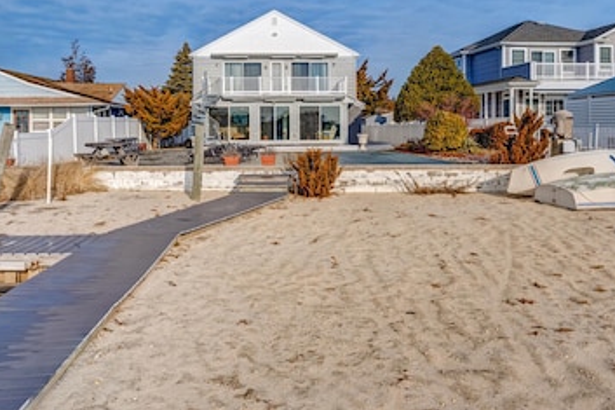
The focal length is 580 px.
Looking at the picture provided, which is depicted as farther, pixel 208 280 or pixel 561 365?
pixel 208 280

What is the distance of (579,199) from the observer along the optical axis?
11.0m

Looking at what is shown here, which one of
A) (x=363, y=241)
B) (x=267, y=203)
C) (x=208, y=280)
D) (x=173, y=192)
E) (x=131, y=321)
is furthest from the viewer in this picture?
(x=173, y=192)

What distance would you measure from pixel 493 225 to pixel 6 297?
23.7 ft

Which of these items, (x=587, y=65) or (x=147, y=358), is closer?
(x=147, y=358)

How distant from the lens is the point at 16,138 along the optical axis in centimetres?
1517

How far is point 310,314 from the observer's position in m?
5.54

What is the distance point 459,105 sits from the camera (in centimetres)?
3123

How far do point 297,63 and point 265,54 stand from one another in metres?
1.83

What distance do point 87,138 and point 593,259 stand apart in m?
16.8

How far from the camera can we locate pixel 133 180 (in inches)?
554

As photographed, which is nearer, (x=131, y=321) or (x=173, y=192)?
(x=131, y=321)

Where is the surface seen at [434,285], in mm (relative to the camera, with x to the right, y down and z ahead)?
(1373, 848, 6443)

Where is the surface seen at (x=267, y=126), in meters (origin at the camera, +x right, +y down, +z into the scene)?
(-2.18, -4.27, 30.77)

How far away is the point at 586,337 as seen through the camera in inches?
194

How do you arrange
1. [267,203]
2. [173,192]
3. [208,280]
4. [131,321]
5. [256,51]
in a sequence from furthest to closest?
[256,51] → [173,192] → [267,203] → [208,280] → [131,321]

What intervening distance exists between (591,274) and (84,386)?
5.53 metres

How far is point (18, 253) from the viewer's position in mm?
7321

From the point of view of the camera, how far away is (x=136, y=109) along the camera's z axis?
89.2ft

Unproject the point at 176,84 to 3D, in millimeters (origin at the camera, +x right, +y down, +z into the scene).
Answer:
(-13950, -12845, 59948)

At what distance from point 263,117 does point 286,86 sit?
6.83ft

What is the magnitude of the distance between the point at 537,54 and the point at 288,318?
122 feet

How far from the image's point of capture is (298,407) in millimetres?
3781
